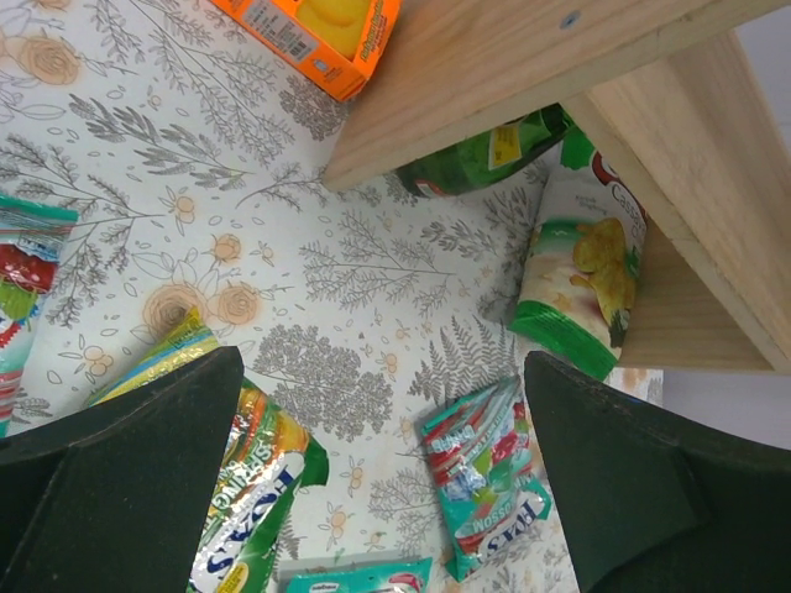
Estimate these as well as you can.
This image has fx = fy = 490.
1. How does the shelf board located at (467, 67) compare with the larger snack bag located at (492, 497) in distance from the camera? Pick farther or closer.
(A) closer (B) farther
(A) closer
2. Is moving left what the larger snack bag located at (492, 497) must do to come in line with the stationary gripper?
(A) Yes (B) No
(A) Yes
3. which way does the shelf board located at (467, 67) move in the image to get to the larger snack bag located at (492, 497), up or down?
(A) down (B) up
(A) down
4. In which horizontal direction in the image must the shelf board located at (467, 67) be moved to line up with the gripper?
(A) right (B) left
(B) left
